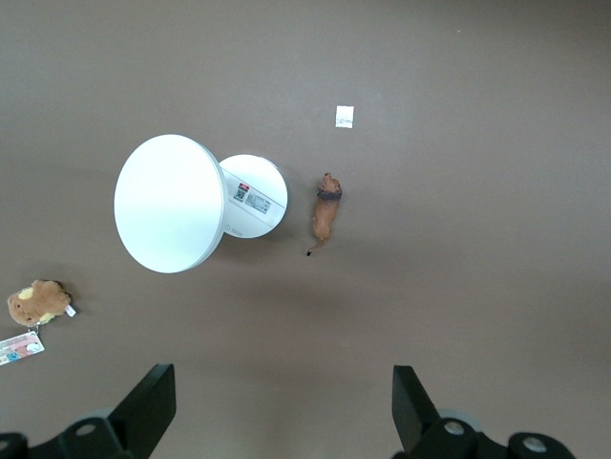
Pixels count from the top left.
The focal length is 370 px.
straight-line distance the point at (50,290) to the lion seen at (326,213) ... 0.436 m
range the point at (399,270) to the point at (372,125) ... 0.220 m
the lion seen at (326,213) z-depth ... 0.518 m
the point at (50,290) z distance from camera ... 0.558 m
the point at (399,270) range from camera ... 0.571 m
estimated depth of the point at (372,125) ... 0.529 m
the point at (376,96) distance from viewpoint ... 0.520 m
